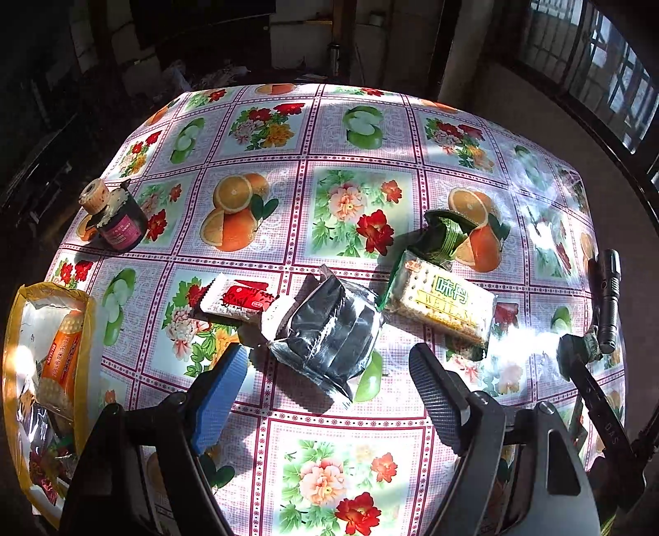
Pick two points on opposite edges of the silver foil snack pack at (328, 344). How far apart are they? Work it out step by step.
True size ≈ 7.7 cm
Endpoints: (307, 377), (367, 288)
Size in pixels = √((367 - 307)² + (377 - 288)²) = 107 px
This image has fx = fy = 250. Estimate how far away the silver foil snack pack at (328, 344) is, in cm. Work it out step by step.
Depth = focal length · true size / size in pixels = 250 · 7.7 / 107 = 18.0 cm
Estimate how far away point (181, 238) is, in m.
0.236
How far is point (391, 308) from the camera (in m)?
0.196
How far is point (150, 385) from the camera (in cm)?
16.5
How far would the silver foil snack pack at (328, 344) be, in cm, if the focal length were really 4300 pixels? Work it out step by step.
Depth = focal length · true size / size in pixels = 4300 · 7.7 / 107 = 309.4 cm
